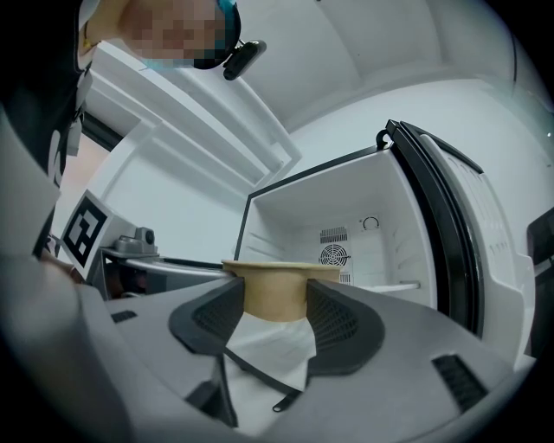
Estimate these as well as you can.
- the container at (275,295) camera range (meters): 0.105
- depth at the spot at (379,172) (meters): 0.234
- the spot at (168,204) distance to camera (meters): 0.649
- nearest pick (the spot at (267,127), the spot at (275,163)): spot at (267,127)
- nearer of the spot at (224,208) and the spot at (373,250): spot at (373,250)
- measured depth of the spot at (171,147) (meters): 0.701
